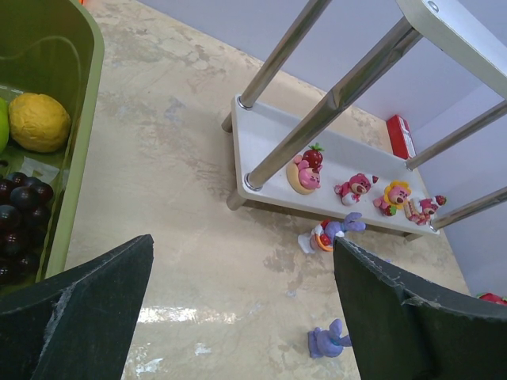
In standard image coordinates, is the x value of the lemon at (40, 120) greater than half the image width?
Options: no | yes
no
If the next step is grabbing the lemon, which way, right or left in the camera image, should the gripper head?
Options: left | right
left
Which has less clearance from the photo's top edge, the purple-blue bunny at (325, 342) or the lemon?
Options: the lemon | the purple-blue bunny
the lemon
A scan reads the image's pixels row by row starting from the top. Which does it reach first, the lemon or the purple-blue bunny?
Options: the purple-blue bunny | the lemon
the lemon
